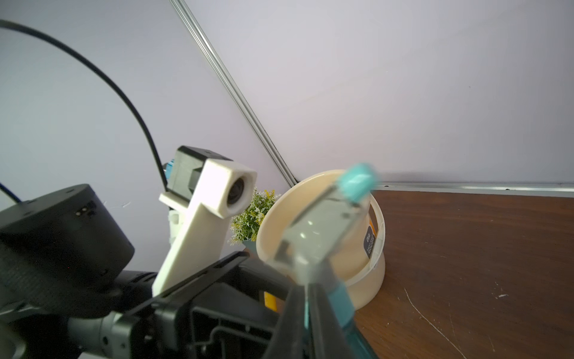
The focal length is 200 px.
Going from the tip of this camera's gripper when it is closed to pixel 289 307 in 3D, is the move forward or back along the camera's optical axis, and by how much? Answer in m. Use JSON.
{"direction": "back", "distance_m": 0.020}

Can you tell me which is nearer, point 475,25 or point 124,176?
point 475,25

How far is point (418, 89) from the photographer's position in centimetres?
38.7

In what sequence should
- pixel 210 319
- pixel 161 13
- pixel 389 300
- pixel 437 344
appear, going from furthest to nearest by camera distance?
pixel 161 13, pixel 389 300, pixel 437 344, pixel 210 319

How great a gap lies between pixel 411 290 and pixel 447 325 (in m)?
0.065

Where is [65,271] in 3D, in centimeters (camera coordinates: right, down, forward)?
(-14.5, 5.3, 12.6)

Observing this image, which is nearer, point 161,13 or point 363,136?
point 363,136

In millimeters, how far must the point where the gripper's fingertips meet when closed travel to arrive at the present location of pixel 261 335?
38

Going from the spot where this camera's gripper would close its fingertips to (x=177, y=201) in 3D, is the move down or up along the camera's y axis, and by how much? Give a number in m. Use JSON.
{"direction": "up", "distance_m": 0.038}

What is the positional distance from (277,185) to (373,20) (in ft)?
2.025

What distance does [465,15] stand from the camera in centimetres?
29.4

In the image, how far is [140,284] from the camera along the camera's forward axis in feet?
0.492

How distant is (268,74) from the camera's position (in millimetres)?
598

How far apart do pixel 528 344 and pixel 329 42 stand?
547 millimetres

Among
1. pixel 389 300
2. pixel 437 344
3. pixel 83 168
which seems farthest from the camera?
pixel 83 168

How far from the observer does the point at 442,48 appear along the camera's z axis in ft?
1.086

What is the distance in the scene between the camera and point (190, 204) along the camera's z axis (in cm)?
12.6

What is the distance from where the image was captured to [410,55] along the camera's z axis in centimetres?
36.4

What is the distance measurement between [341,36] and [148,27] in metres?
0.567

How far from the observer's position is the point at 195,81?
0.659 m

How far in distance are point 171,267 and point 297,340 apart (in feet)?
0.319

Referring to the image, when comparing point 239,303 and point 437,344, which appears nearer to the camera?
point 239,303

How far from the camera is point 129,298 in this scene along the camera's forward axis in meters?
0.146

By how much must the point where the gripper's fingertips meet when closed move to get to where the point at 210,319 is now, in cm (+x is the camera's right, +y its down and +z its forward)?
(-4.9, 2.2, 1.7)

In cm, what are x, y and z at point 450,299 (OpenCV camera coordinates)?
(24.2, 17.4, 31.5)

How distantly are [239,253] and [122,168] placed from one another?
580 millimetres

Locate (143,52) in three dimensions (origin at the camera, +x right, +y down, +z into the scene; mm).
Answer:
(-440, -343, 576)
